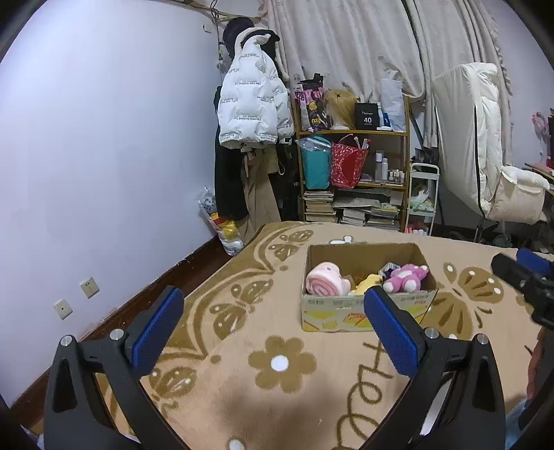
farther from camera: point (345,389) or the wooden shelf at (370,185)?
the wooden shelf at (370,185)
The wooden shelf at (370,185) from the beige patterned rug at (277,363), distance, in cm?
115.4 cm
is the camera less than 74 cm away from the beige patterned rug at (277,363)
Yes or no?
yes
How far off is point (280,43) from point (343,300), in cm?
159.7 cm
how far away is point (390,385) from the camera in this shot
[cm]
23.4 cm
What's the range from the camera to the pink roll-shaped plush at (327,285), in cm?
34.1 cm
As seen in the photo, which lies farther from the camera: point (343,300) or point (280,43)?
point (280,43)
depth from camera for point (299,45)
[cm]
109.2 cm
